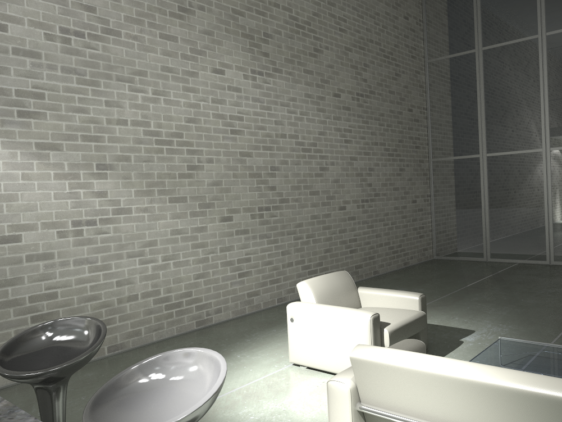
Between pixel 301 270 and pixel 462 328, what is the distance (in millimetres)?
2485

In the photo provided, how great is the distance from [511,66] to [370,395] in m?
8.31

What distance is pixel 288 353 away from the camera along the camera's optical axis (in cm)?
457

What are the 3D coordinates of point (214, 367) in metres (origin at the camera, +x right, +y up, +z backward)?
(-0.22, -0.52, -1.65)

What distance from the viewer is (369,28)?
8461 mm

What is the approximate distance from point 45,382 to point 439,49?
961cm

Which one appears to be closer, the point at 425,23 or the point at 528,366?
the point at 528,366

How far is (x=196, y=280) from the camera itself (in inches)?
220

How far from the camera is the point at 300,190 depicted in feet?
23.0

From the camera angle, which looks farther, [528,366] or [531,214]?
[531,214]

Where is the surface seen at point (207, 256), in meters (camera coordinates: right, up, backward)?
(-0.84, -0.52, -5.71)

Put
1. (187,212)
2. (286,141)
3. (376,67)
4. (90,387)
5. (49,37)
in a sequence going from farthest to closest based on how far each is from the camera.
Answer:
(376,67) → (286,141) → (187,212) → (49,37) → (90,387)

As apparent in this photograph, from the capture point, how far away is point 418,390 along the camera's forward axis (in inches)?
86.0

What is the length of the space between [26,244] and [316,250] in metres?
4.04

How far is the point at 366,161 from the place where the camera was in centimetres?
832

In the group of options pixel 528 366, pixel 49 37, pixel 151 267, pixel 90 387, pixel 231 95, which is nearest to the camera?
pixel 528 366

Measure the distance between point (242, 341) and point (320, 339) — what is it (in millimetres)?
1296

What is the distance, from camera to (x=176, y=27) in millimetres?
5446

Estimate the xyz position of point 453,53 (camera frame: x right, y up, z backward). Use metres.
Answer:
(3.35, 3.05, -9.63)

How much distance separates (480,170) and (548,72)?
6.59 ft

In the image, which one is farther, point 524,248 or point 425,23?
point 425,23

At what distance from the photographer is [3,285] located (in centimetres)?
409

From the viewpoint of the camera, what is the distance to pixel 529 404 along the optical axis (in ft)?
6.13
